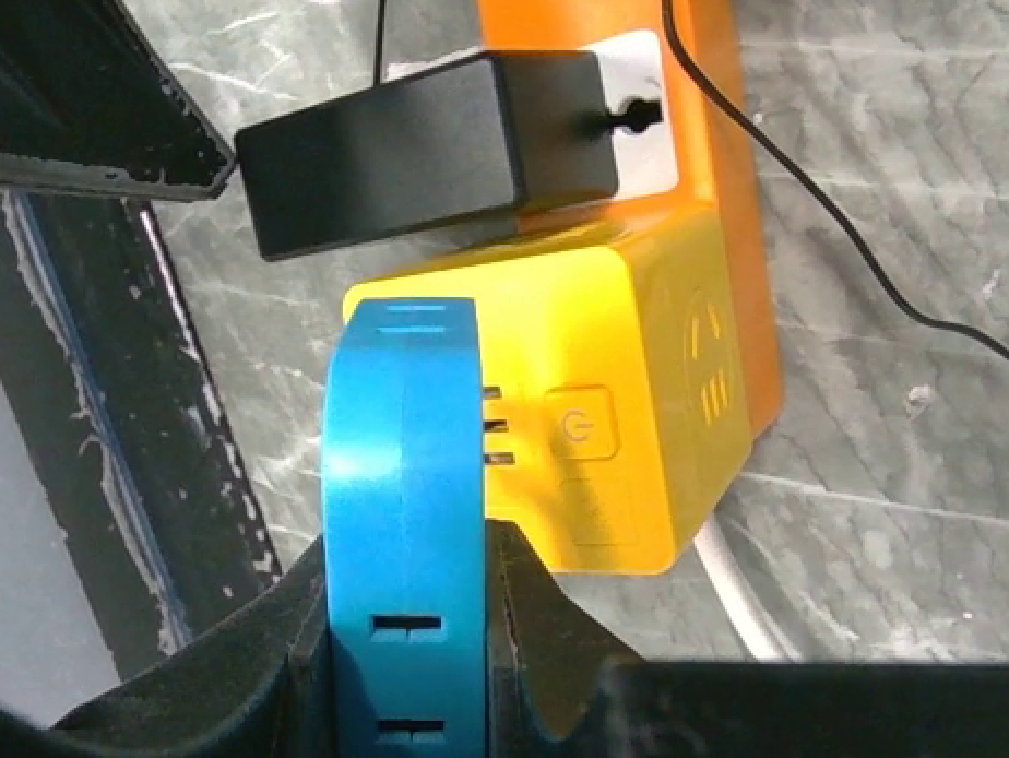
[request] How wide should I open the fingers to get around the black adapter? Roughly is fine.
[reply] The black adapter: about 1 inch.
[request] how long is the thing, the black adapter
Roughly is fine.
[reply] My estimate is 3 inches.
